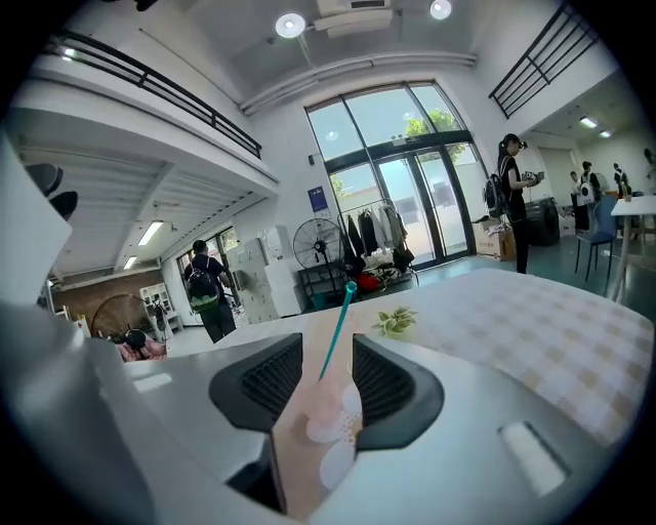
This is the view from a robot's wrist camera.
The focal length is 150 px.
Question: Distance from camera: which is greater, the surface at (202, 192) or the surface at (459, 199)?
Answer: The surface at (459, 199).

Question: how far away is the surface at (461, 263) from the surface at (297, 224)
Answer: 3.40 m.

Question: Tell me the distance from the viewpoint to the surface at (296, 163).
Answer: 2.84 m.

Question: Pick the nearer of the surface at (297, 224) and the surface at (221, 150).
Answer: The surface at (221, 150).

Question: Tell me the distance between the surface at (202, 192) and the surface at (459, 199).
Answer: 5.04 m.

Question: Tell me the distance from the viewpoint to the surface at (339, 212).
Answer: 2.91 m.

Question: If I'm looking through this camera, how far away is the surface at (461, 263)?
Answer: 2.51 m.

